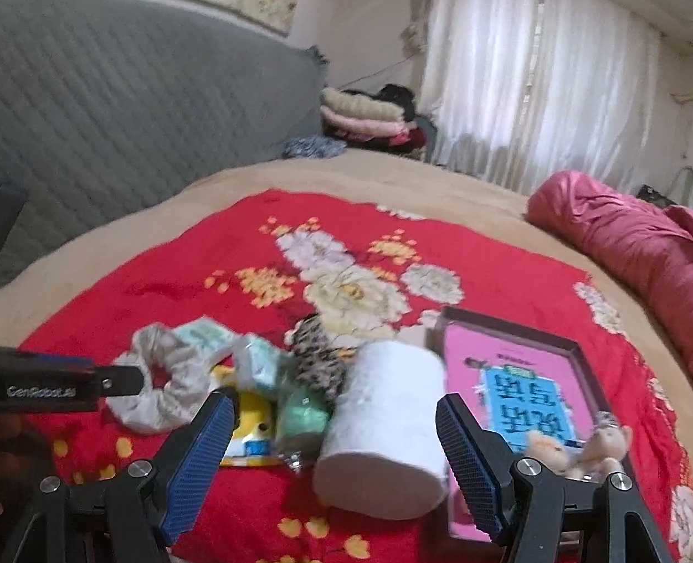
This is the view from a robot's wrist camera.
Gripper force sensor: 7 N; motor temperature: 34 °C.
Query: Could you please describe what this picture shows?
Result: A black gripper with two fingers faces a red floral cloth on a bed, where a white roll, scrunchies, small packets and a tray holding a pink sheet and small plush toys are laid out.
Query: distance from the paper roll at (x=388, y=427) to point (x=216, y=424) in millimetres? Return JSON.
Result: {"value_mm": 134}
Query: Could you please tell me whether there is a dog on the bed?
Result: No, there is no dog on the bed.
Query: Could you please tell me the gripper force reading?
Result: 7 N.
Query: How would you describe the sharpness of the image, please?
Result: Somewhat soft and blurry.
